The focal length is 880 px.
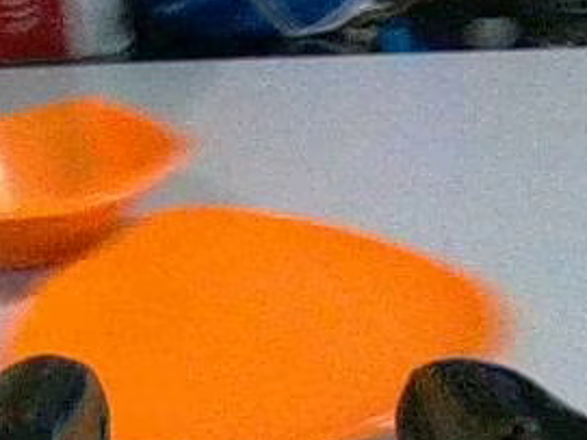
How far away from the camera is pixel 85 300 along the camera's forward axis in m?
0.431

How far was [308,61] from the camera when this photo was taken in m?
0.874

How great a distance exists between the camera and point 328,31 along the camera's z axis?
994mm

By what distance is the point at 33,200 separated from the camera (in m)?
0.564

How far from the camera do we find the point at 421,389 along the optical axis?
0.323 feet

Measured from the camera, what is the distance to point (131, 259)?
0.468m

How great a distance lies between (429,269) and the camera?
0.431 m

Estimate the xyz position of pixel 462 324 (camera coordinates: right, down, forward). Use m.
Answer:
(0.071, 0.045, 0.383)

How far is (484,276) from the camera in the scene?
0.447 metres

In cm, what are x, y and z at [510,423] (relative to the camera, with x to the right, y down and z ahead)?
(2.0, 1.9, 8.1)

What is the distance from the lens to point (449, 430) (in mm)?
89
